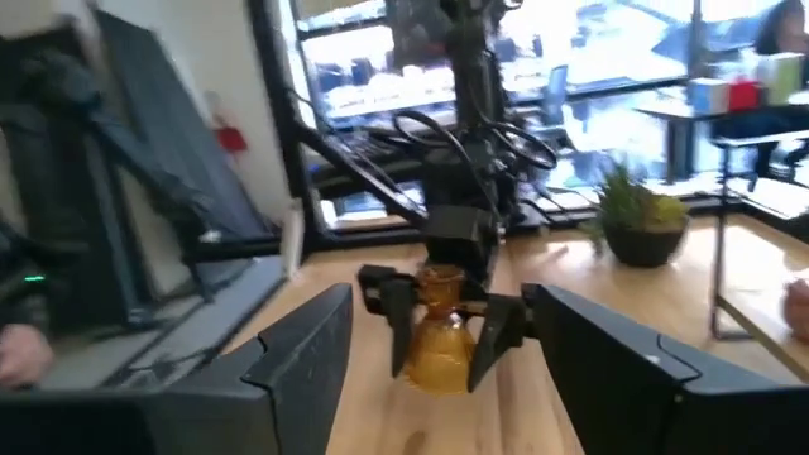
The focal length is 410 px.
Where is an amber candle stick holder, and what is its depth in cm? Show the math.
Location: (443, 346)
Edges: (434, 393), (451, 266)
Span in the image = √((451 − 434)² + (393 − 266)²) = 128 px
Real span ≈ 10.3 cm
Depth = focal length × real span / span in the image = 410 × 10.3 / 128 = 33.0 cm
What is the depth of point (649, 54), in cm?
311.6
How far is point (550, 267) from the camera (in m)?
0.574
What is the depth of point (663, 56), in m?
3.099
